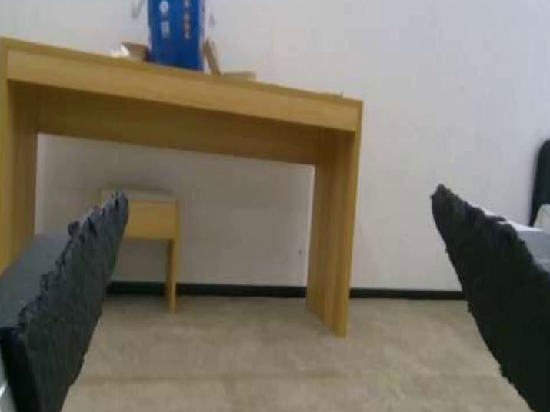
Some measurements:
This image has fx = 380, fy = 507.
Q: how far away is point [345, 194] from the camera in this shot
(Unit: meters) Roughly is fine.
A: 1.6m.
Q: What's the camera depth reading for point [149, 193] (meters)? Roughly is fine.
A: 1.6m.
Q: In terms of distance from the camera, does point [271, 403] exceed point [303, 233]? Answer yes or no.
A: No.
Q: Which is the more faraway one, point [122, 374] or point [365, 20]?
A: Point [365, 20].
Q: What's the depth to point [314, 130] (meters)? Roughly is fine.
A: 1.9m.
